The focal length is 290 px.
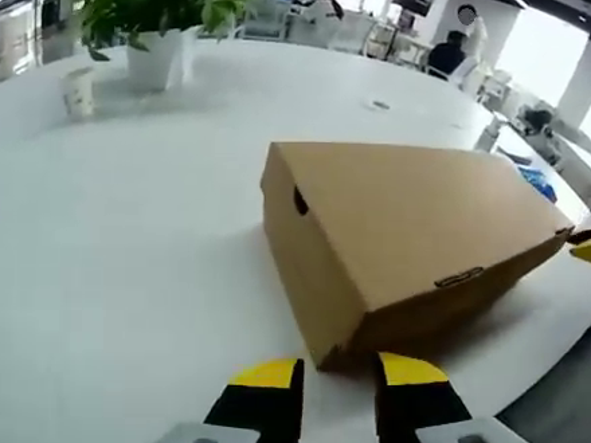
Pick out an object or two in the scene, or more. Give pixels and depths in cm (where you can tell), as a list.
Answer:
- paper cup [79,90]
- white table [92,247]: 22.3 cm
- shoe box [404,238]: 16.0 cm

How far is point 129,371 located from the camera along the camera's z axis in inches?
6.26

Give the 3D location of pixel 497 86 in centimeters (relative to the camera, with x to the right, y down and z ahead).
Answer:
(314.4, -226.0, 334.9)

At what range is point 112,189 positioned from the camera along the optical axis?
277 millimetres

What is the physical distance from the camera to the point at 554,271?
304 millimetres

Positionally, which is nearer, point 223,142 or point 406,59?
point 223,142

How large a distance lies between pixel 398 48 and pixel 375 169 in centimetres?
461.2

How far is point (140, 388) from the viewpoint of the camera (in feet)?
0.50

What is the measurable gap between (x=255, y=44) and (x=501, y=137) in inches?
35.08

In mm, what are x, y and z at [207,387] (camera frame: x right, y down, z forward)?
(-64, 111, 165)

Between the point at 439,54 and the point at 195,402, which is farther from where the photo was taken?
the point at 439,54

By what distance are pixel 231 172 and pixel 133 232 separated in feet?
0.44

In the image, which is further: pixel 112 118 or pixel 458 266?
pixel 112 118

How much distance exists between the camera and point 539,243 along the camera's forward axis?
6.86 inches

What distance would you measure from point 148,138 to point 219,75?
297 millimetres

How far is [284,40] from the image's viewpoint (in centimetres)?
271.3

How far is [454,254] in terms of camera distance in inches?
6.06

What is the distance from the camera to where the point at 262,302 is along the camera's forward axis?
0.718 ft
